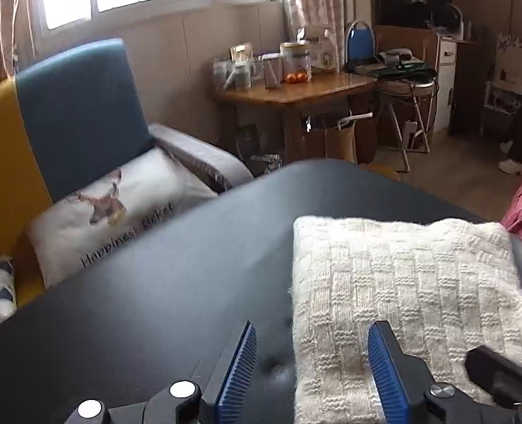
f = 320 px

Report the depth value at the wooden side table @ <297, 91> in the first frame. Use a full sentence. The z-distance from the camera to the wooden side table @ <297, 91> in the first frame is 110.0 cm.
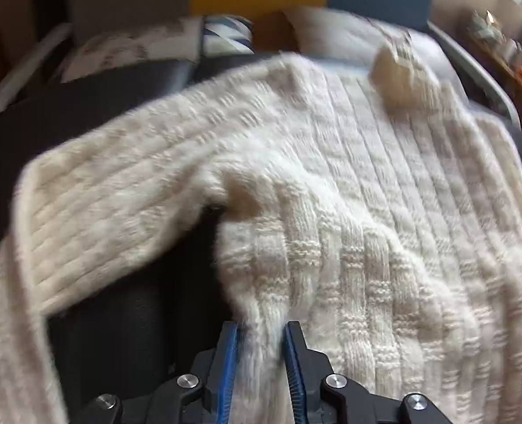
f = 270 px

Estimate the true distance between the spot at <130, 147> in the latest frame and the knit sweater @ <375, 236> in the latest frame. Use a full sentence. The estimated distance from the knit sweater @ <375, 236> in the latest frame to the spot at <130, 147> in the latest frame is 17.5 cm.
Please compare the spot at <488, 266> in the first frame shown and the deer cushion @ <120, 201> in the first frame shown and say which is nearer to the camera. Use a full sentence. Between the spot at <488, 266> in the first frame shown and the deer cushion @ <120, 201> in the first frame shown, the one that comes first in depth is the spot at <488, 266> in the first frame shown.
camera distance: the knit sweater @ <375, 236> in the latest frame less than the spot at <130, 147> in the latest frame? yep
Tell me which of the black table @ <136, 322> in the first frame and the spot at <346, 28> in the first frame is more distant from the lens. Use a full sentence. Between the black table @ <136, 322> in the first frame and the spot at <346, 28> in the first frame, the object deeper in the scene is the spot at <346, 28> in the first frame.
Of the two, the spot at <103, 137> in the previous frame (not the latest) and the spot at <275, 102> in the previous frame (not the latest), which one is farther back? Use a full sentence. Of the spot at <103, 137> in the previous frame (not the latest) and the spot at <275, 102> in the previous frame (not the latest), the one farther from the camera is the spot at <275, 102> in the previous frame (not the latest).
